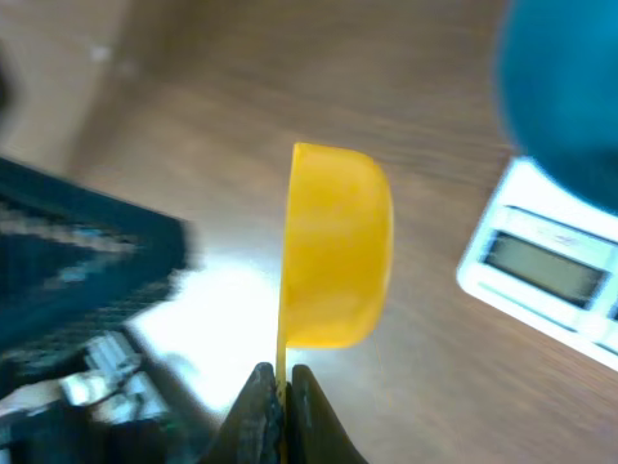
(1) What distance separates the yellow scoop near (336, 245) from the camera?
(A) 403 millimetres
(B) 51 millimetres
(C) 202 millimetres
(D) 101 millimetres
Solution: (D)
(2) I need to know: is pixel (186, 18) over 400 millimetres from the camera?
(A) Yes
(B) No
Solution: (A)
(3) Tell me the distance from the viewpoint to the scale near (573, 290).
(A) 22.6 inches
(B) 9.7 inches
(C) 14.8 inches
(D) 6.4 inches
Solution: (B)
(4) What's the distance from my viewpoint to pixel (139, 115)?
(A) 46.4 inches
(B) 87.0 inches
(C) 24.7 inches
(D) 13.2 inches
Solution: (C)
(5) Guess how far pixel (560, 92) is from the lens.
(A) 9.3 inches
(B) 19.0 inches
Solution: (A)
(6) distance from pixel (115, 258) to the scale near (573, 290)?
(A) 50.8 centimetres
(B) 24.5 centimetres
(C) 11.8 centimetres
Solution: (B)
